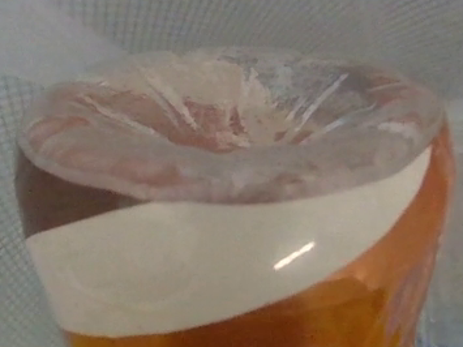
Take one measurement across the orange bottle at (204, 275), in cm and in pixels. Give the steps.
Real size ≈ 4.9 cm
Edge pixels: (41, 275), (429, 275)
Apparent size = 429 - 41 = 388 px
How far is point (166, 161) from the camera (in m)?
0.062
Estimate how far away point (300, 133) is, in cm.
8.3
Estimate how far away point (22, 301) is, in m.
0.184
